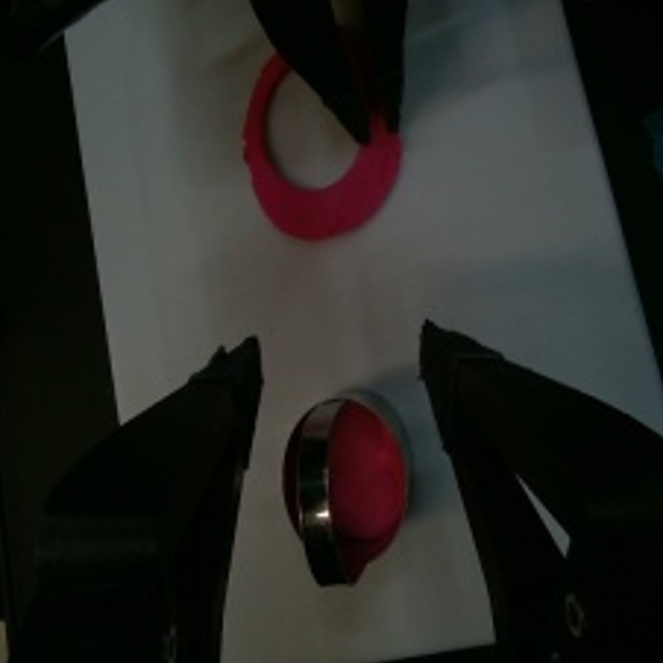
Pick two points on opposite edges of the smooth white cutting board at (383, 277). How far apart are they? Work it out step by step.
Physical size ≈ 25.2 cm
Edge pixels: (113, 348), (615, 217)
Apparent size = sqrt((615 - 113)^2 + (348 - 217)^2) = 519 px
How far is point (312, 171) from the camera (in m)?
0.226
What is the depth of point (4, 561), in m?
0.282
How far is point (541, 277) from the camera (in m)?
0.191
